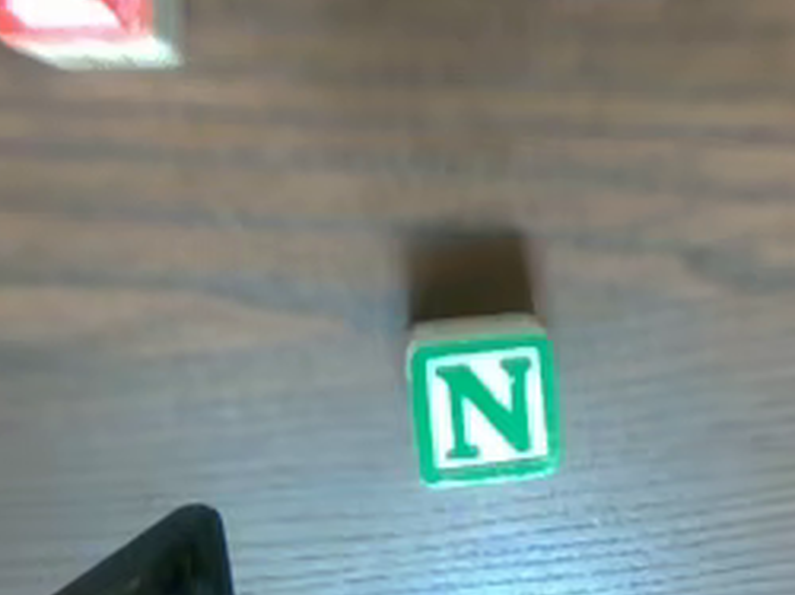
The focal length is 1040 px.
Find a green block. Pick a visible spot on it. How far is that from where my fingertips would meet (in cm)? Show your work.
Where the fingertips would meet: at (543, 567), depth ≈ 9.5 cm
Green block: at (478, 361), depth ≈ 21.0 cm
Forward = object depth - fingertip depth = 21.0 - 9.5 = 11.5 cm
Right of the fingertips ≈ -1.4 cm
Down from the fingertips ≈ -0.1 cm
Straight-line distance = sqrt(forward^2 + right^2 + down^2) = sqrt(11.5^2 + (-1.4)^2 + (-0.1)^2) = 11.6 cm
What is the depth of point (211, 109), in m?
0.233
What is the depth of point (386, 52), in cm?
23.8
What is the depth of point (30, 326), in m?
0.228
